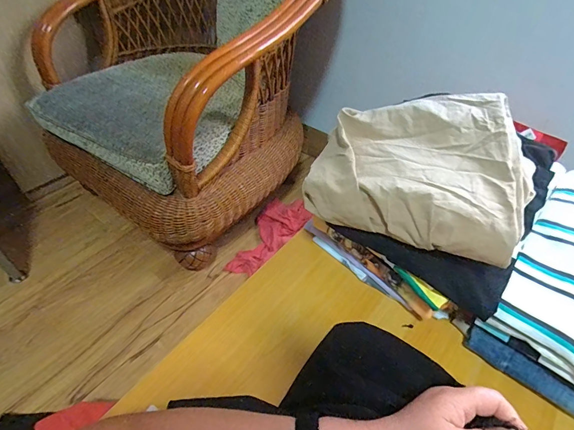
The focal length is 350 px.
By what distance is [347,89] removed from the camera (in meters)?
1.168

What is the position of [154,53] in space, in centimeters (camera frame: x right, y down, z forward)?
(-47.3, -57.9, 125.6)

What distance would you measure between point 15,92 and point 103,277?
0.694 m

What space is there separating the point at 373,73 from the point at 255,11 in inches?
15.84

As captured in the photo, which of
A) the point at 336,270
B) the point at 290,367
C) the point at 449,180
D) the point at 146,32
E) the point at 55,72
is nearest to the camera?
the point at 449,180

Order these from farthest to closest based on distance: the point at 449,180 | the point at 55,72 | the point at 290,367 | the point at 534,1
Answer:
the point at 55,72
the point at 534,1
the point at 290,367
the point at 449,180

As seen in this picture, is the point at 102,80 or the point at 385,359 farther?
the point at 102,80

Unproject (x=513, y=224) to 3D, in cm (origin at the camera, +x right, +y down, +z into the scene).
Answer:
(21.2, 0.9, 32.7)

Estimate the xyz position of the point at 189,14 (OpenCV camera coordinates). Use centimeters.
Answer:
(-36.1, -74.1, 129.6)

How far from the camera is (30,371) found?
35.20 inches

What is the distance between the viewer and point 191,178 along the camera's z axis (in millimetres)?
839

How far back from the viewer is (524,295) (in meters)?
0.372

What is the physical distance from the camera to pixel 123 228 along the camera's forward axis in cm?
124.2

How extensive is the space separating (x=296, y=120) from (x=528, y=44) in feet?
2.161

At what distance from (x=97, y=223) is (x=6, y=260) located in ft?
0.957

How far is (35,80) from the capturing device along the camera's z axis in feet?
3.514

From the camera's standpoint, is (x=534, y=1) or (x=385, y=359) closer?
(x=385, y=359)

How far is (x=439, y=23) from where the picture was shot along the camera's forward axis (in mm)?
961

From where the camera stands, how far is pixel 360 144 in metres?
0.459

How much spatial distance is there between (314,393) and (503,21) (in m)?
0.986

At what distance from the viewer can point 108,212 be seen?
4.224 feet

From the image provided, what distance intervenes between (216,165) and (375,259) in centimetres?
57.4

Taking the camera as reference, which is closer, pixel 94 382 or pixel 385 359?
pixel 385 359
